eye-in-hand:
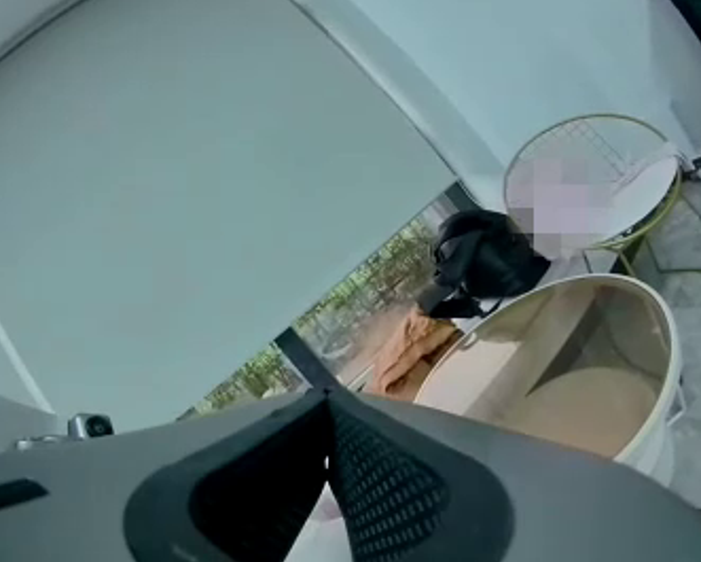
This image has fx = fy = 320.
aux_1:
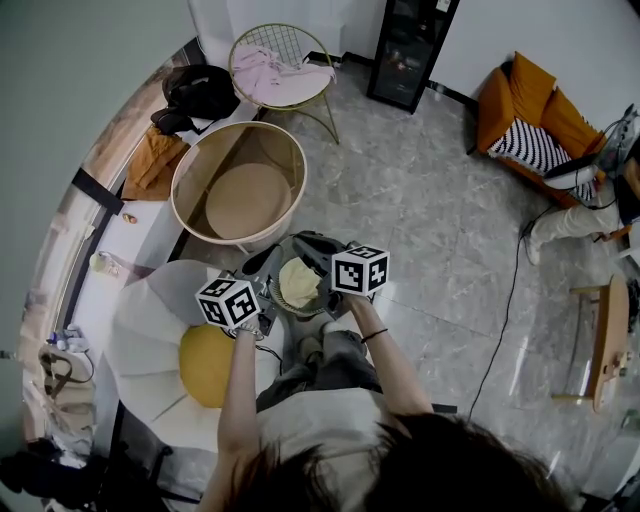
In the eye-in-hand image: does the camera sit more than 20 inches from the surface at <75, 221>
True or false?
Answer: true
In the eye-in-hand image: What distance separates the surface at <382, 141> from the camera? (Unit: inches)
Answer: 44.4 inches
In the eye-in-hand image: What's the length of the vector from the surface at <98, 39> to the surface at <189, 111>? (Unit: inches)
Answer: 24.5 inches
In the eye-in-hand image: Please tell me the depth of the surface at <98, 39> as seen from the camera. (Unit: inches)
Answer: 34.3 inches
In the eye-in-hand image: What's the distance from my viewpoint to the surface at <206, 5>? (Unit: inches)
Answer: 38.9 inches
